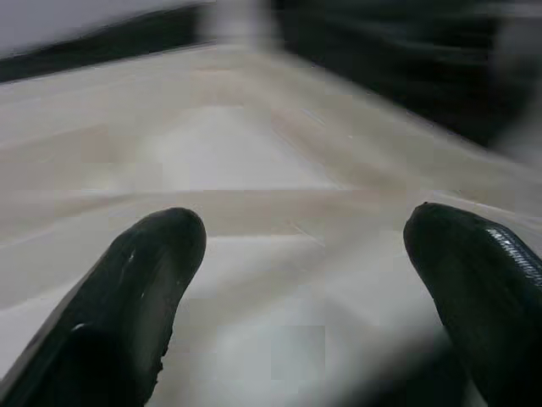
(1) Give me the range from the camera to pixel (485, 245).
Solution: 7.0 centimeters.
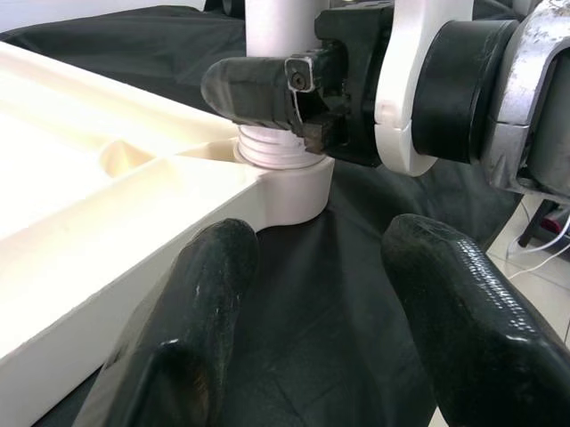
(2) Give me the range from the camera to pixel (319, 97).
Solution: 13.3 centimeters.
